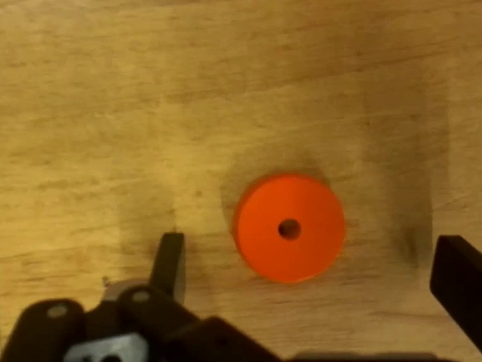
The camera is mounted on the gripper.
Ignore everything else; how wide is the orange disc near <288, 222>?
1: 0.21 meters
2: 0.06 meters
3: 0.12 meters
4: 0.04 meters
4
